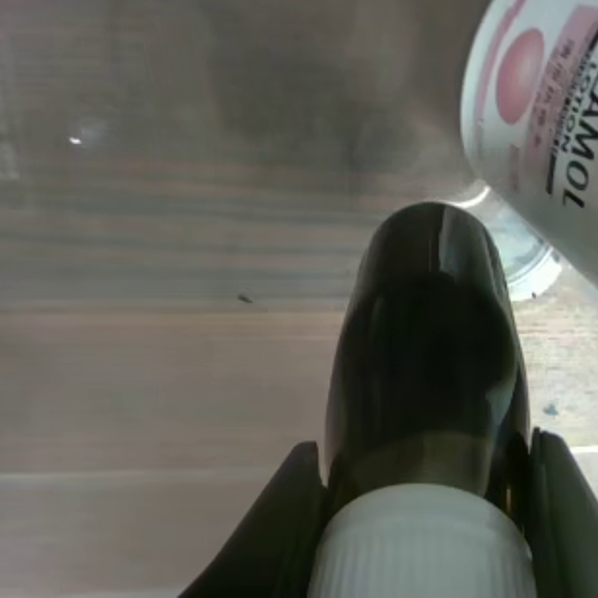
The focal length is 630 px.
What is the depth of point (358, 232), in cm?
20.0
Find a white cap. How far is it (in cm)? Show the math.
Location: (420, 540)
Edges: (321, 540), (523, 540)
Size in pixels = 523 - 321 = 202 px
Actual size ≈ 2.1 cm
Depth = focal length × actual size / size in pixels = 630 × 2.1 / 202 = 6.5 cm
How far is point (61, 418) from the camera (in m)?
0.214
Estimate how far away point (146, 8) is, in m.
0.164
